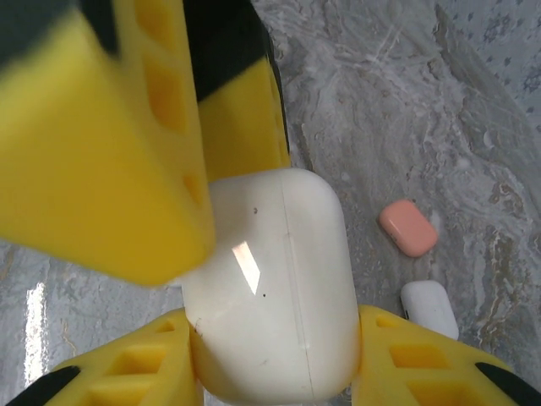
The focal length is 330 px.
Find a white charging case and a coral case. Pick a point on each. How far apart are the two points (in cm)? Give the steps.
White charging case: pixel (270, 288), depth ≈ 7.7 cm
Coral case: pixel (407, 227), depth ≈ 33.9 cm
Gap in the image plane ≈ 14.1 cm
Depth gap = 33.9 − 7.7 = 26.2 cm
Distance = √(gap in the image plane² + depth gap²) = √(14.1² + 26.2²) = 29.8 cm
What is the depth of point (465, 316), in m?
0.325
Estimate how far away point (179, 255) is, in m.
0.056
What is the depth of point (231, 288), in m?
0.078
